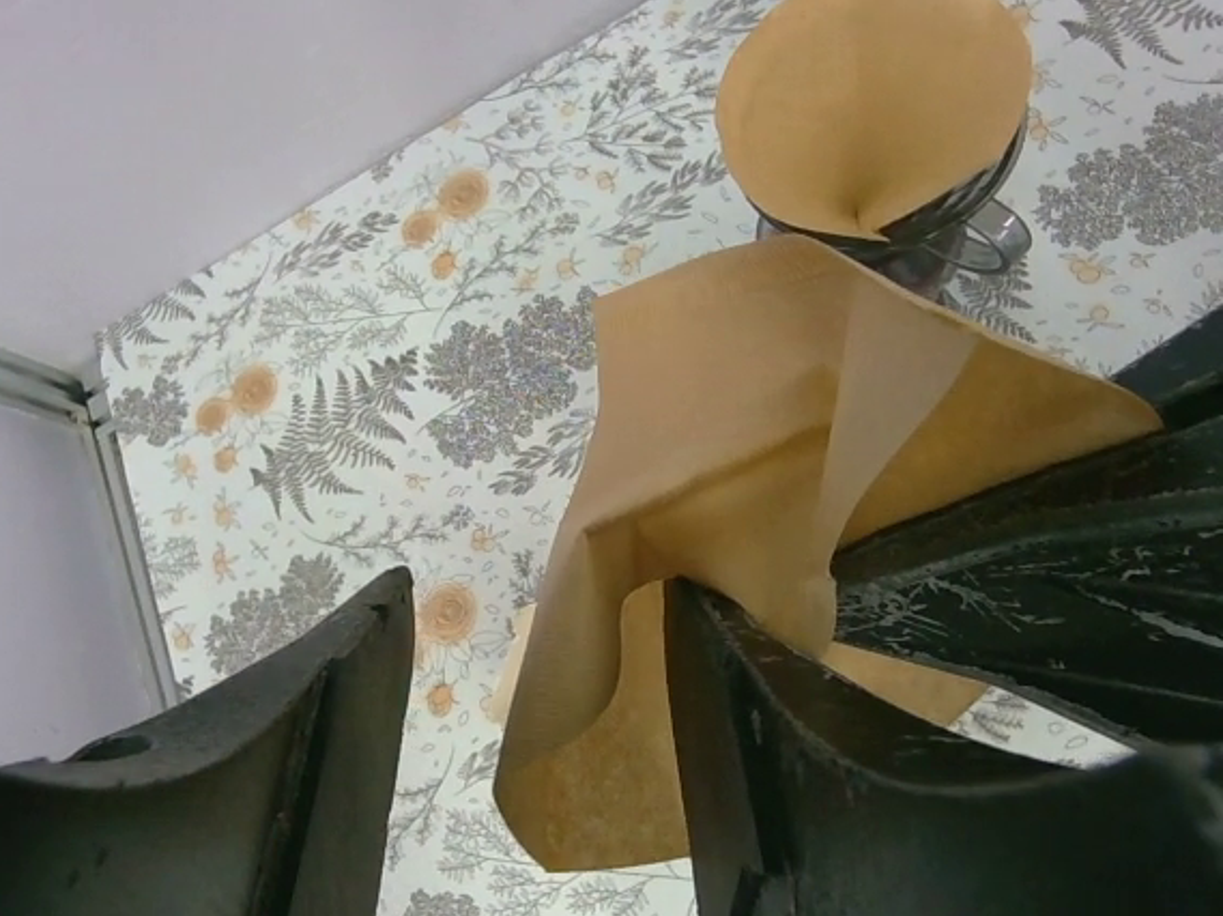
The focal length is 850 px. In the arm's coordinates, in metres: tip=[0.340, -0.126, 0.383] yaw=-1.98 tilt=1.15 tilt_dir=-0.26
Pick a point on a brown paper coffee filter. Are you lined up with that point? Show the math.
Brown paper coffee filter: at (882, 89)
Going straight down, the gripper lands at: (749, 670)
Offset right in the picture ≈ 0.088 m
Offset up in the picture ≈ 0.224 m
Picture right, in the arm's axes = (cos(yaw), sin(yaw)) = (cos(-1.98), sin(-1.98)) = (-0.398, -0.917)
Picture up, in the arm's axes = (-sin(yaw), cos(yaw)) = (0.917, -0.398)
Move = offset right × picture right + offset up × picture up = 0.088 × (-0.398, -0.917) + 0.224 × (0.917, -0.398) = (0.170, -0.170) m
Target = tip + move = (0.340, -0.126) + (0.170, -0.170) = (0.510, -0.296) m
Distance to move = √(0.170² + (-0.170)²) = 0.240 m
Lined up (within 0.02 m)? 0.240 ≥ 0.02, so no
